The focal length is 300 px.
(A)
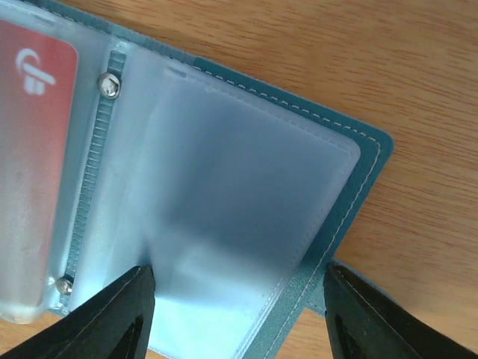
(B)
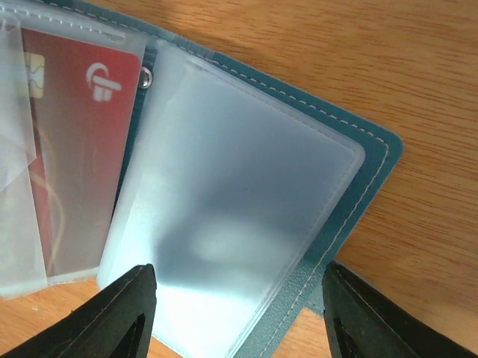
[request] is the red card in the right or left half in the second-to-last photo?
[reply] left
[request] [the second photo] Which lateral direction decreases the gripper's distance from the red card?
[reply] left
